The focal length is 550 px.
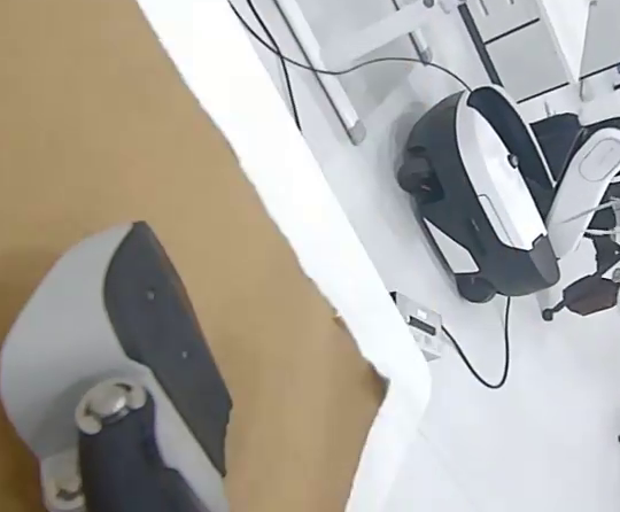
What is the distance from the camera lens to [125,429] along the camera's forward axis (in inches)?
3.19

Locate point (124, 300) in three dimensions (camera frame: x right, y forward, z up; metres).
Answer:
(-0.031, 0.099, -0.007)

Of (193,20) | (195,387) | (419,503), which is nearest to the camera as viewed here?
(195,387)

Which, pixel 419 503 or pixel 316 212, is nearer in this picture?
pixel 316 212

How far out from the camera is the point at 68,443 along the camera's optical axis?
90 mm

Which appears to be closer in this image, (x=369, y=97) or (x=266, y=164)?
(x=266, y=164)

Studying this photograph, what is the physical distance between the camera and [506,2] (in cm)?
256.4

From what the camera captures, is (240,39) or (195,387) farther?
(240,39)

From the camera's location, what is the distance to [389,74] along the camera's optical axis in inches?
71.30

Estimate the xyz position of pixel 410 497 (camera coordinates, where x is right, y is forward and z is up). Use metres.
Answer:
(0.273, 1.495, -0.669)

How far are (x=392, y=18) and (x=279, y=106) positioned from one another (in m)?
1.058

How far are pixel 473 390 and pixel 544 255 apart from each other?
0.540 meters

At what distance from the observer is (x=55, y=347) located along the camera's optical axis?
0.090 metres

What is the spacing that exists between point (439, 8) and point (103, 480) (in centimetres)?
138.8

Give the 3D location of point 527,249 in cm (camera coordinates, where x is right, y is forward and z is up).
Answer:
(67.6, 163.3, 1.8)

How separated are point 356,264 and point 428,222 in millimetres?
1291

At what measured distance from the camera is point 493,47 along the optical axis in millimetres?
2636

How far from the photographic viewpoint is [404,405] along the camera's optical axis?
1.561ft

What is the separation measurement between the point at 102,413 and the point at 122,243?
3.5cm

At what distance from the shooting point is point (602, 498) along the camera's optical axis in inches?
96.99

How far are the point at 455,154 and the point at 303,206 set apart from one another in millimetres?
1205

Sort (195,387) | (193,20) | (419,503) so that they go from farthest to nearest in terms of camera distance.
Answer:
(419,503), (193,20), (195,387)

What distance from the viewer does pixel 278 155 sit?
0.428 m
